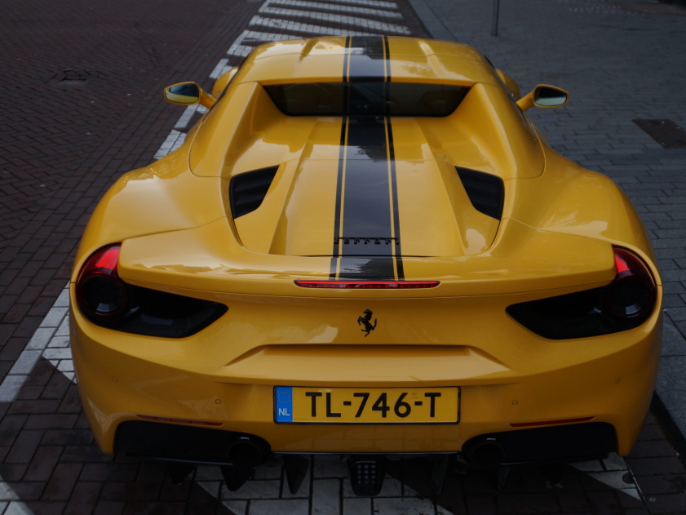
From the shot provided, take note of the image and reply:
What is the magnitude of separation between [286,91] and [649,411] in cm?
219

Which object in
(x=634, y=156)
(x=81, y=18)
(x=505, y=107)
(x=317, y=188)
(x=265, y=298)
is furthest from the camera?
(x=81, y=18)

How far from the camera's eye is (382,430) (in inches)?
94.0

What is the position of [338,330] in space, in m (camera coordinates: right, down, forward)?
(-0.01, 0.22, 2.31)

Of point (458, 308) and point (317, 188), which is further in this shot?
point (317, 188)

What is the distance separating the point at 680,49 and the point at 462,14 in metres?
4.58

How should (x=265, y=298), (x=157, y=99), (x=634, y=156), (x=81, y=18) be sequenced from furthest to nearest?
1. (x=81, y=18)
2. (x=157, y=99)
3. (x=634, y=156)
4. (x=265, y=298)

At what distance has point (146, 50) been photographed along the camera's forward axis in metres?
11.8

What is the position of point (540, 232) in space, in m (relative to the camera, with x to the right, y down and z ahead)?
(0.66, -0.08, 2.56)

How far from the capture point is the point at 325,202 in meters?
2.74

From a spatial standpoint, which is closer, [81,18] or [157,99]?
[157,99]

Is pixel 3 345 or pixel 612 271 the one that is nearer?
pixel 612 271

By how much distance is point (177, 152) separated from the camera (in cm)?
345

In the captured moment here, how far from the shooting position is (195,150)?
3276 mm

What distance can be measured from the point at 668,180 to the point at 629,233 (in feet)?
12.8

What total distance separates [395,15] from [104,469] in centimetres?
1350

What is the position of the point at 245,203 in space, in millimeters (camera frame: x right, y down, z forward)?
(-345, -191, 2788)

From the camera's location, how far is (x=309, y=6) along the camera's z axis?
54.5 ft

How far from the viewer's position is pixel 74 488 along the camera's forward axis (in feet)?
9.74

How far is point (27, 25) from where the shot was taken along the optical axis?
13.7m

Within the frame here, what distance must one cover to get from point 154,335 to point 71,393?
1376mm

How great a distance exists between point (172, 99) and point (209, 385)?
7.53ft

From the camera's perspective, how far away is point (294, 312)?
2310 mm
